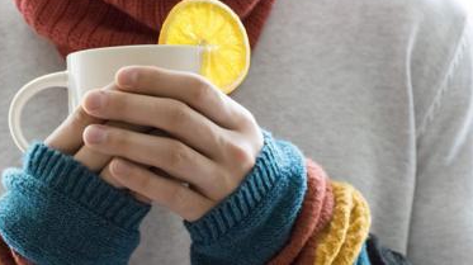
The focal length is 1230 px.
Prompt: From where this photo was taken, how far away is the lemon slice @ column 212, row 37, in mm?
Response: 748 millimeters

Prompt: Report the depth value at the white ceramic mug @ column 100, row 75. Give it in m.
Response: 0.721 meters

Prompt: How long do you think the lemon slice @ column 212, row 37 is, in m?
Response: 0.061 meters

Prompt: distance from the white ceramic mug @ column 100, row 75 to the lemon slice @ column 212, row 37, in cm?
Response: 7.5 centimeters

